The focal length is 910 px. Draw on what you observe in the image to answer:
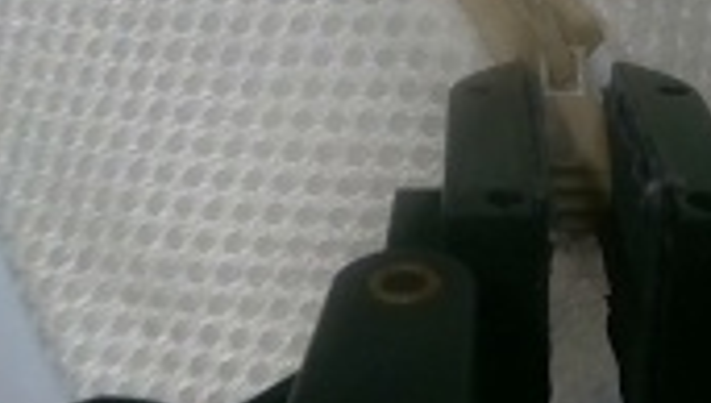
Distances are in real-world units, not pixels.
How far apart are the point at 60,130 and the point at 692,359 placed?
0.271 feet

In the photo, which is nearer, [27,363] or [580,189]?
[580,189]

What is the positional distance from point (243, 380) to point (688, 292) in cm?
5.2

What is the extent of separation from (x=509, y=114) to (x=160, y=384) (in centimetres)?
5.0

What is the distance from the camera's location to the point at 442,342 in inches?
2.54

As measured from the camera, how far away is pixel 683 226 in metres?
0.07

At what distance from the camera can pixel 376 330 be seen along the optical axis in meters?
0.07

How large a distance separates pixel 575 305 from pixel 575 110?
0.070ft

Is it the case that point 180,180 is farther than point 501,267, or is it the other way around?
point 180,180

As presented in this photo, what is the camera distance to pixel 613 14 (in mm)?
112

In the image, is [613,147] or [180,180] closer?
[613,147]

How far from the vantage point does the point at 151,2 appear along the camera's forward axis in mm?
121

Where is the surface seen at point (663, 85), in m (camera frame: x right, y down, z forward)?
(0.032, -0.012, 0.090)

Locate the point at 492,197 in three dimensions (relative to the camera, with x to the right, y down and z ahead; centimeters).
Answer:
(1.2, 0.0, 7.7)

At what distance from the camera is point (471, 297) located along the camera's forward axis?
0.07m

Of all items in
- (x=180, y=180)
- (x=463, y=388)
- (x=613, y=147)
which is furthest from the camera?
(x=180, y=180)

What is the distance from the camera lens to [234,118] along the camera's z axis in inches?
4.45

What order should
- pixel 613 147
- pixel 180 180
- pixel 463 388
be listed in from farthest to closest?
pixel 180 180, pixel 613 147, pixel 463 388

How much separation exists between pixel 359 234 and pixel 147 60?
0.04 m

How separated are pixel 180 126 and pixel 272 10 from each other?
0.02m

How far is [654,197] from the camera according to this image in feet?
0.24

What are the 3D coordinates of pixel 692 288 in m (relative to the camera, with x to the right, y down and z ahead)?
(0.027, 0.007, 0.072)

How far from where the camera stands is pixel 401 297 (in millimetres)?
70
